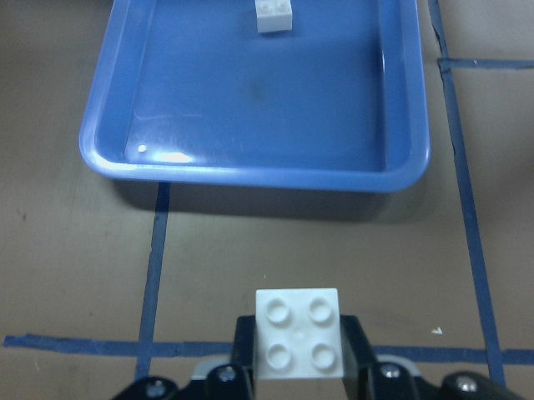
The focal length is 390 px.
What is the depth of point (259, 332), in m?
0.143
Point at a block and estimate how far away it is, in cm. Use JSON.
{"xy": [297, 320], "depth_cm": 14.6}
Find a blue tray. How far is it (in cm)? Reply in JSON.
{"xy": [201, 99], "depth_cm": 34.1}
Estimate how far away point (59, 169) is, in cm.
32.2
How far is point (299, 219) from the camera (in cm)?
30.1
